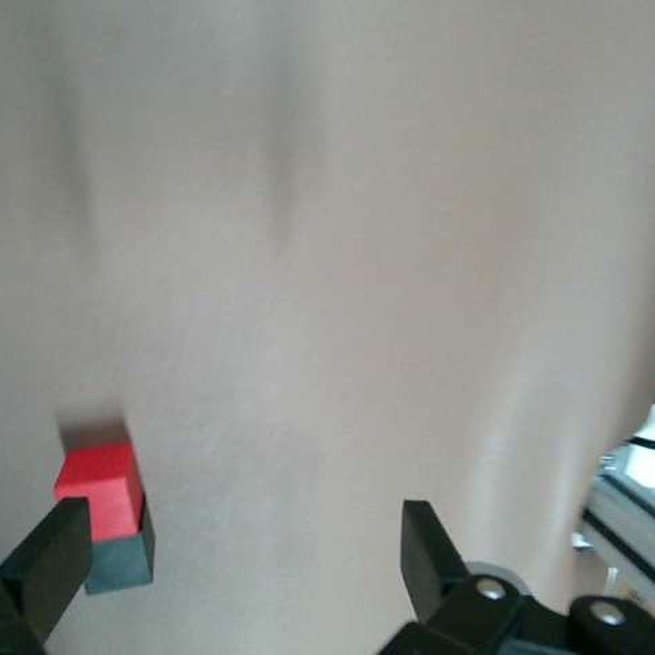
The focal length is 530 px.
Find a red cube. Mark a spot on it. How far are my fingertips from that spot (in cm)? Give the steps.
Where the fingertips would meet: at (248, 533), depth ≈ 16.4 cm
Red cube: at (103, 474), depth ≈ 25.0 cm
Forward = object depth − fingertip depth = 25.0 − 16.4 = 8.6 cm
Right of the fingertips ≈ -7.4 cm
Down from the fingertips ≈ 0.5 cm
Total distance = √(forward² + right² + down²) = √(8.6² + (-7.4)² + 0.5²) = 11.4 cm
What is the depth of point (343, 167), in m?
0.25
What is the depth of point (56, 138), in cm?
22.4
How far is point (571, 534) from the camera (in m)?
0.36
